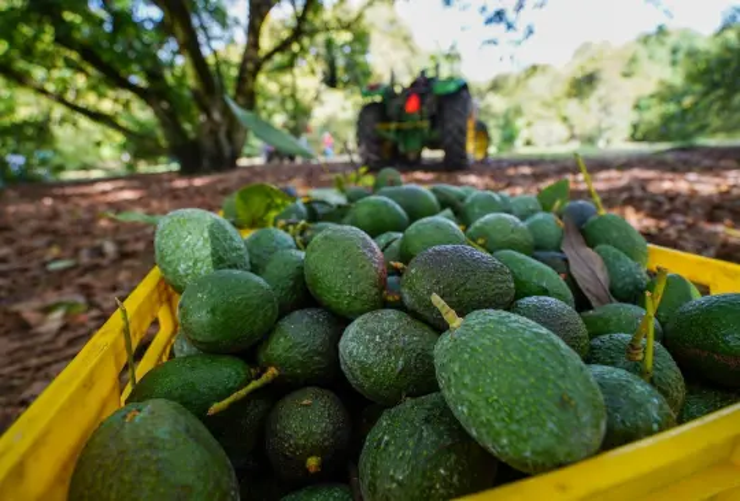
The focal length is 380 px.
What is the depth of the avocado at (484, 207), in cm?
54.5
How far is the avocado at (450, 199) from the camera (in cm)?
62.8
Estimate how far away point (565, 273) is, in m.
0.433
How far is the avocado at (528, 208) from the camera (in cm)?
57.7
